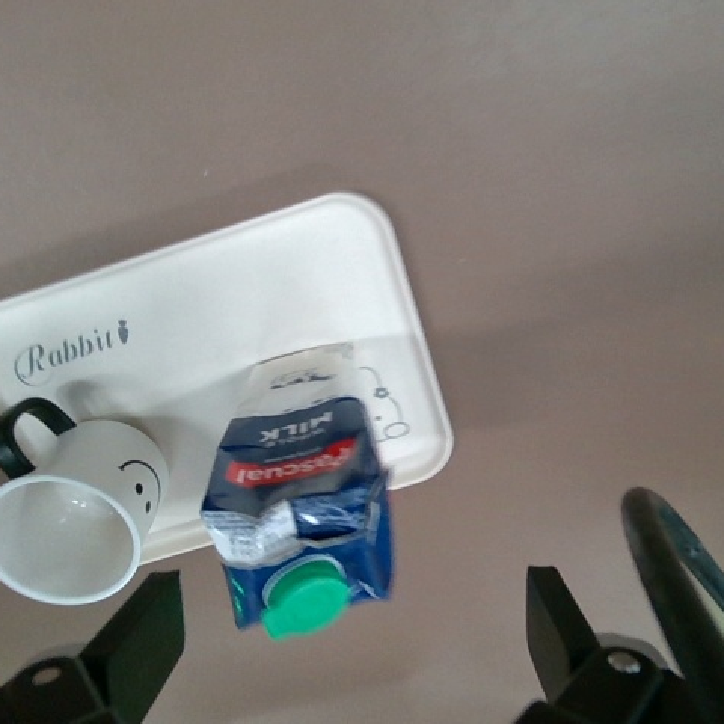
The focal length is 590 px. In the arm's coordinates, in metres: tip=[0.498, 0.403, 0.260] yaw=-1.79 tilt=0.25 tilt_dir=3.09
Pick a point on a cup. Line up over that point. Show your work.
Cup: at (62, 531)
Spot straight below the gripper: (356, 320)
Offset right in the picture ~ -0.208 m
Offset up in the picture ~ -0.137 m
Picture right, in the arm's axes = (cos(yaw), sin(yaw)) = (cos(-1.79), sin(-1.79)) = (-0.217, -0.976)
Picture up, in the arm's axes = (-sin(yaw), cos(yaw)) = (0.976, -0.217)
Move = offset right * picture right + offset up * picture up = -0.208 * (-0.217, -0.976) + (-0.137) * (0.976, -0.217) = (-0.089, 0.233) m
Target = tip + move = (0.498, 0.403) + (-0.089, 0.233) = (0.409, 0.636) m
Distance to move = sqrt((-0.089)**2 + 0.233**2) = 0.249 m
Lined up before the move (within 0.02 m)? 0.249 >= 0.02, so no
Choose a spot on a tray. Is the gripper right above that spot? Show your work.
Tray: at (150, 340)
Spot straight below the gripper: (356, 320)
Offset right in the picture ~ -0.141 m
Offset up in the picture ~ -0.011 m
Picture right, in the arm's axes = (cos(yaw), sin(yaw)) = (cos(-1.79), sin(-1.79)) = (-0.217, -0.976)
Picture up, in the arm's axes = (-sin(yaw), cos(yaw)) = (0.976, -0.217)
Move = offset right * picture right + offset up * picture up = -0.141 * (-0.217, -0.976) + (-0.011) * (0.976, -0.217) = (0.020, 0.140) m
Target = tip + move = (0.498, 0.403) + (0.020, 0.140) = (0.518, 0.543) m
Distance to move = sqrt(0.020**2 + 0.140**2) = 0.141 m
Lined up (within 0.02 m)? 0.141 >= 0.02, so no
